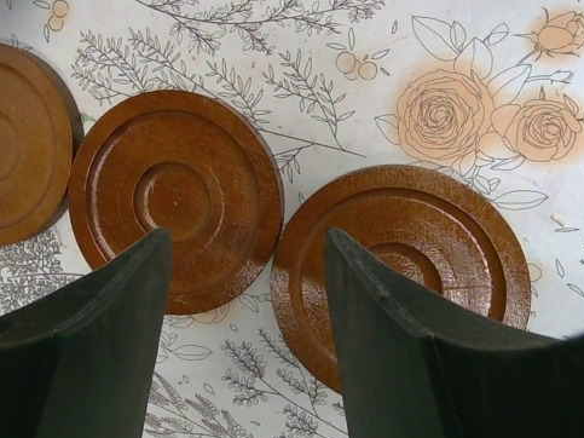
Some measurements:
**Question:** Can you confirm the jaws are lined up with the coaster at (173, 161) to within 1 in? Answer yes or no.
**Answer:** No

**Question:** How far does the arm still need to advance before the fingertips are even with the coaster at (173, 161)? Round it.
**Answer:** Around 3 in

